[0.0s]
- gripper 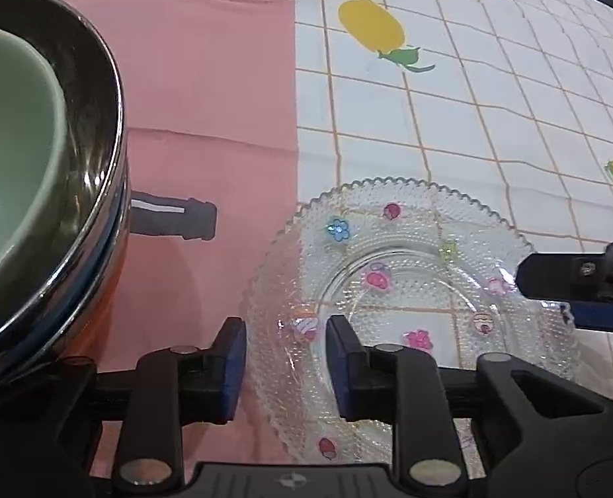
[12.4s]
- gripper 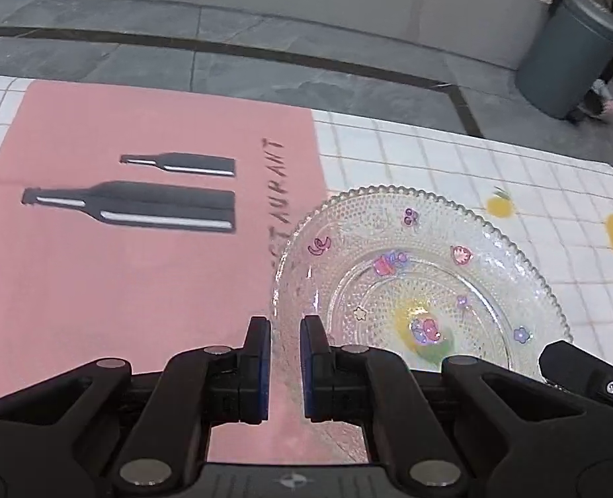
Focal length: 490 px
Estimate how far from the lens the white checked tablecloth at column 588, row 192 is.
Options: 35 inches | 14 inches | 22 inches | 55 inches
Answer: 22 inches
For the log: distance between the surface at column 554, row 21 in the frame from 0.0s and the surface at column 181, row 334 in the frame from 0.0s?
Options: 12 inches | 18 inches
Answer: 18 inches
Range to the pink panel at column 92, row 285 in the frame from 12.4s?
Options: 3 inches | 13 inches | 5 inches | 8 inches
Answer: 13 inches
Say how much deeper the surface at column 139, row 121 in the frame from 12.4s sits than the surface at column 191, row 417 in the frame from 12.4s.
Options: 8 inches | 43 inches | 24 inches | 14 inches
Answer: 14 inches
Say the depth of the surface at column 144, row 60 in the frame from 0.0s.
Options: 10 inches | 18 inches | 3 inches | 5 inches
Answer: 10 inches
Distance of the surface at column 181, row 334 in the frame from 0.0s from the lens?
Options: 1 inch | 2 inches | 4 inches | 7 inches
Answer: 7 inches
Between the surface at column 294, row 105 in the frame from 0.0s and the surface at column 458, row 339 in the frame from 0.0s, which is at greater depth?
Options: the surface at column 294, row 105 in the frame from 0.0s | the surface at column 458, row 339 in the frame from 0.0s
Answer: the surface at column 294, row 105 in the frame from 0.0s
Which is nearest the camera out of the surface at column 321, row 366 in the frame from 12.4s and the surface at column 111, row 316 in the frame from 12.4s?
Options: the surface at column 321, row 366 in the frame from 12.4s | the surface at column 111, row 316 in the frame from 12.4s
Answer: the surface at column 321, row 366 in the frame from 12.4s
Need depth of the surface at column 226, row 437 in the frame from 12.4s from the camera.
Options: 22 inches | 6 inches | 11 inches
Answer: 11 inches
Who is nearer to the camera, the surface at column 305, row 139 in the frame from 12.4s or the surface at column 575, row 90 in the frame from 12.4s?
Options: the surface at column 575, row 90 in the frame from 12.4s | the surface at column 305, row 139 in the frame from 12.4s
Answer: the surface at column 305, row 139 in the frame from 12.4s
